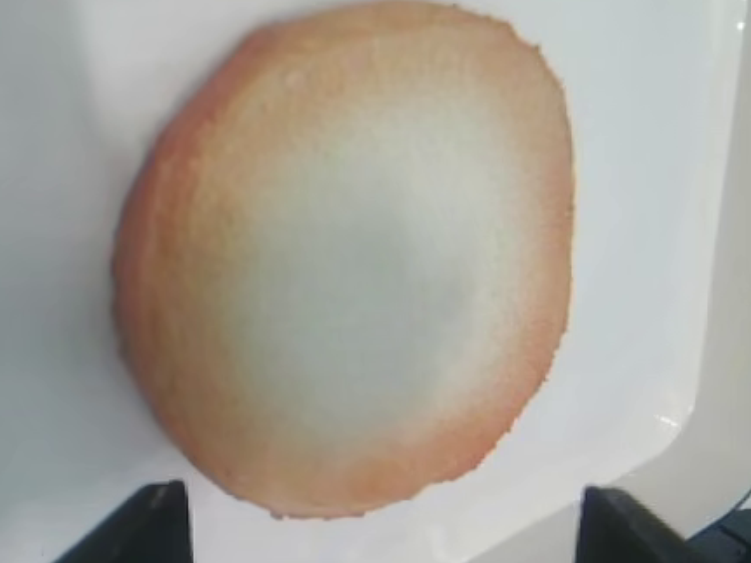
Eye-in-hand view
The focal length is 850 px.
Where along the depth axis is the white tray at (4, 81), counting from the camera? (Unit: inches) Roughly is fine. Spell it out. five inches
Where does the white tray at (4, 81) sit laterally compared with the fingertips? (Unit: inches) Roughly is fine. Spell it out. two inches left
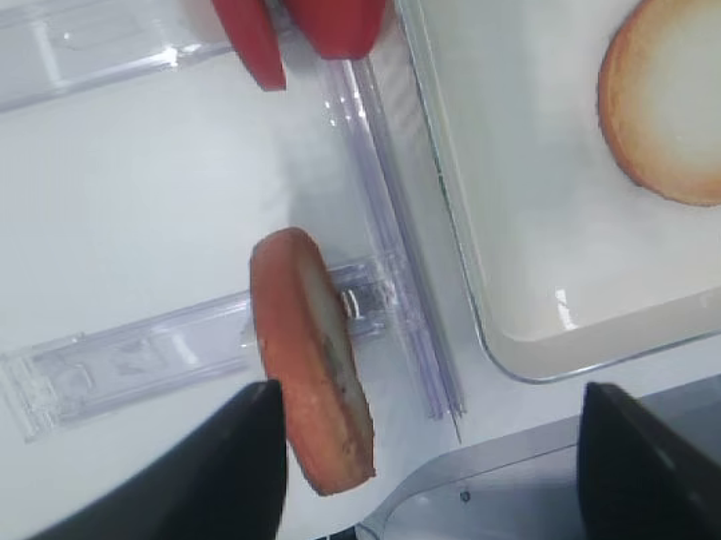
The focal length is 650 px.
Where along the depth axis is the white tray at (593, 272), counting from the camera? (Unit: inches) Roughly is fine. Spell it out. twelve inches
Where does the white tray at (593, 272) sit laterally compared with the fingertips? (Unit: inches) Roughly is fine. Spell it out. three inches right
